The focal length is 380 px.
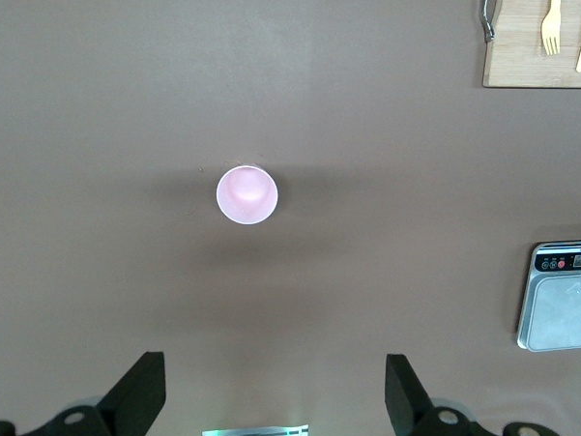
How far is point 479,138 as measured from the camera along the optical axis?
1.821 ft

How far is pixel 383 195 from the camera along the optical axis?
57.0 cm

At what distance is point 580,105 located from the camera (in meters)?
0.552

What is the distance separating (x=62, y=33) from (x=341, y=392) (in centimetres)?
69.5

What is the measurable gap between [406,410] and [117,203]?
0.519 meters

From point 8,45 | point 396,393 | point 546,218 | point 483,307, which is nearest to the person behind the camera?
point 396,393

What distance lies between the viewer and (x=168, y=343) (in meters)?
0.615

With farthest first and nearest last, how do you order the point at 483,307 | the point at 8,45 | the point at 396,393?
1. the point at 483,307
2. the point at 8,45
3. the point at 396,393

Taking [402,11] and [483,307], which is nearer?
[402,11]

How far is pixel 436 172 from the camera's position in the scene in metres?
0.565

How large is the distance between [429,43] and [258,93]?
0.246m

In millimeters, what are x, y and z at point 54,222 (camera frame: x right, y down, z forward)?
(-339, 7, 544)

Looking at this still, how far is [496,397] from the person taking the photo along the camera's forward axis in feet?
2.313

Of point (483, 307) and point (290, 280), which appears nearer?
point (290, 280)

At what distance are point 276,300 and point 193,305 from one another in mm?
132

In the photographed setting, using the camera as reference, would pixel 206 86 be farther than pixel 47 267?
No

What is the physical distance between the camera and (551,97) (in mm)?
545

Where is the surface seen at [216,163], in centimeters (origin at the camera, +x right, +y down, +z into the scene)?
(-10.6, -7.7, 53.8)

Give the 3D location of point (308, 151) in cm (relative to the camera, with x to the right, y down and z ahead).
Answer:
(2.7, -9.6, 54.3)

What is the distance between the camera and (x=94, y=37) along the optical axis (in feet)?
1.574

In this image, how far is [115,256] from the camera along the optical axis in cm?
56.6

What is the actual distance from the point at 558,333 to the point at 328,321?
405mm

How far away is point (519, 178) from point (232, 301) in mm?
495
